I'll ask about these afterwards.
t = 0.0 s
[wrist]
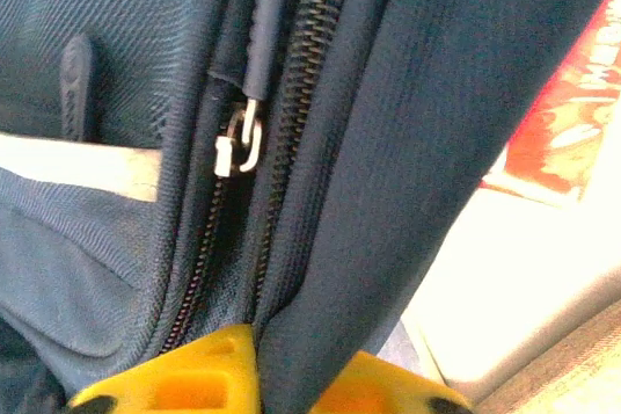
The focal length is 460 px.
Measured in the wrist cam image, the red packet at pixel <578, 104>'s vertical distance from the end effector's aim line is 3 cm up.
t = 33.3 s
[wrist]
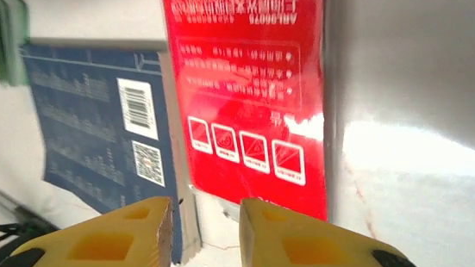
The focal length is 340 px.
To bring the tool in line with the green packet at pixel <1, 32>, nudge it left.
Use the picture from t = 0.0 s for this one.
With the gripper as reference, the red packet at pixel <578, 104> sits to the right.
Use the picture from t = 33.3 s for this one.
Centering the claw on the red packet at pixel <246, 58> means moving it 2 cm to the right and 3 cm up.
